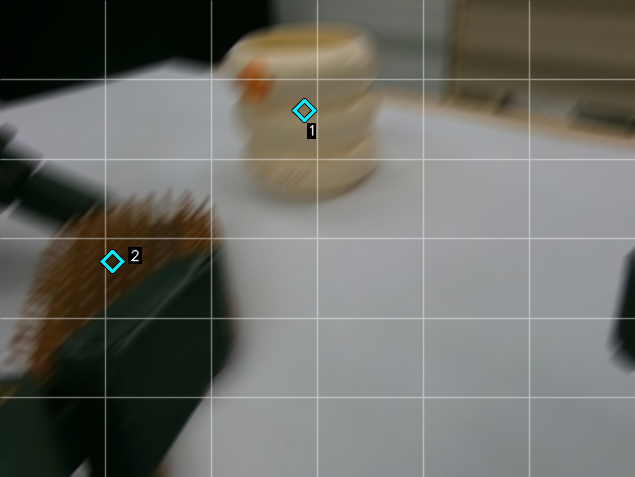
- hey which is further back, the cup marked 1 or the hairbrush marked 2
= cup
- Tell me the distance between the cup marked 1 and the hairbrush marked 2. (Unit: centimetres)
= 14.2
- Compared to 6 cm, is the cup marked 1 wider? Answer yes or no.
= yes
